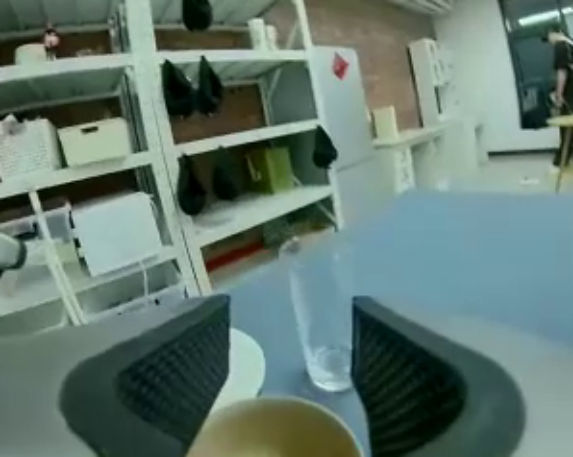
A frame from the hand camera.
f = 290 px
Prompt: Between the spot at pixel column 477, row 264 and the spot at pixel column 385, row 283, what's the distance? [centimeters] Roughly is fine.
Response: 14 centimeters

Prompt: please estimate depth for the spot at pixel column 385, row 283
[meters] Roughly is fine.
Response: 0.41 meters

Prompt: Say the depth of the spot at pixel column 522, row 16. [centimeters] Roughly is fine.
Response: 257 centimeters

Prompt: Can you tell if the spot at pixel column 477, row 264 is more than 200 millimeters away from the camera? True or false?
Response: true

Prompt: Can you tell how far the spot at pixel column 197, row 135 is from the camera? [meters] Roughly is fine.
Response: 1.78 meters

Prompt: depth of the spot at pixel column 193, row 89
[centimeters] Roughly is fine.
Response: 108 centimeters

